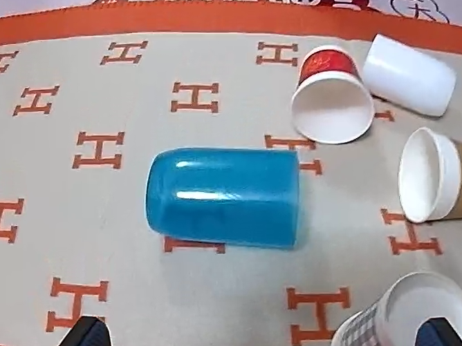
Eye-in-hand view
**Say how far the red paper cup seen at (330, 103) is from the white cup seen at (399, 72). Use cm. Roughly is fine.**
9

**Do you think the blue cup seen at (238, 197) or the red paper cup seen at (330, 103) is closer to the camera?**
blue cup

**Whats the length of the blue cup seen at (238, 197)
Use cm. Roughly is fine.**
10

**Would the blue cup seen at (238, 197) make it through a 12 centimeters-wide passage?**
yes

